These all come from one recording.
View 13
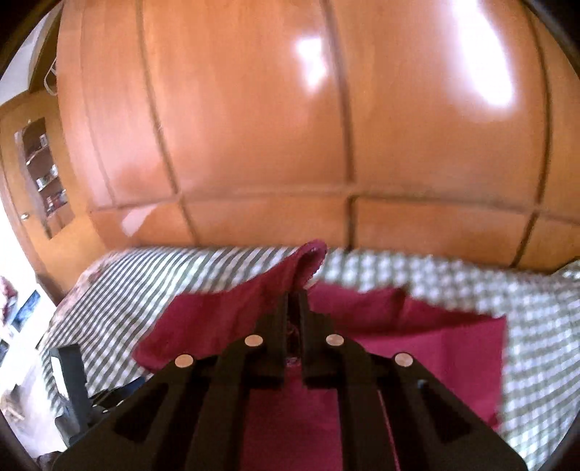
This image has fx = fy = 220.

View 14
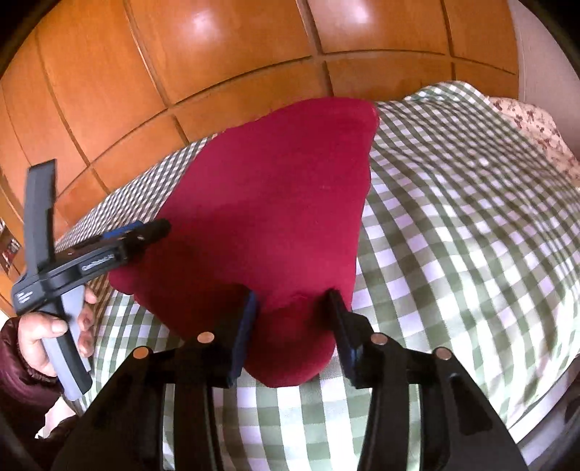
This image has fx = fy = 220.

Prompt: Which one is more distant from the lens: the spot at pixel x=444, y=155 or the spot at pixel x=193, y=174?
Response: The spot at pixel x=444, y=155

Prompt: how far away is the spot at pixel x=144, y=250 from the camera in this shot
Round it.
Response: 0.15 m

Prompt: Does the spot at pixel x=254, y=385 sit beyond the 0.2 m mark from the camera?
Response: No

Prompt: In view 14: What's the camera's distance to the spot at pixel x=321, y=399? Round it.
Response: 0.11 m

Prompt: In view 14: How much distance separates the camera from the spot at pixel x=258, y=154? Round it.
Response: 0.18 m

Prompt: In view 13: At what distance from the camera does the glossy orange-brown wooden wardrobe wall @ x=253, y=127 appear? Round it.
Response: 0.34 m

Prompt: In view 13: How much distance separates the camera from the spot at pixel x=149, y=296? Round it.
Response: 0.39 m

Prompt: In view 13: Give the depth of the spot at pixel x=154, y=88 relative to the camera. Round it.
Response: 0.33 m

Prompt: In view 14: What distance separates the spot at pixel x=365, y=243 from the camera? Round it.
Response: 0.18 m

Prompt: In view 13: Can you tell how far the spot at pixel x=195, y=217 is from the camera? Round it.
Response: 0.51 m

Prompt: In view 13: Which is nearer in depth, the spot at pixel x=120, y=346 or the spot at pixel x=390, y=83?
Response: The spot at pixel x=390, y=83

